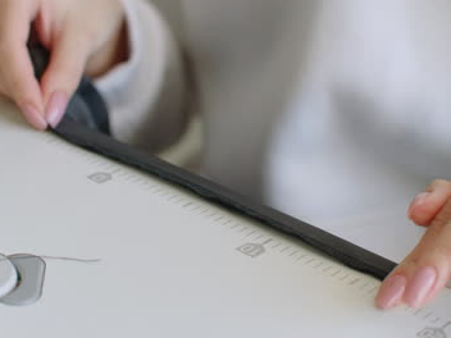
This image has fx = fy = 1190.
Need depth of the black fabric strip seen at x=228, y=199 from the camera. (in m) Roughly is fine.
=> 0.61 m
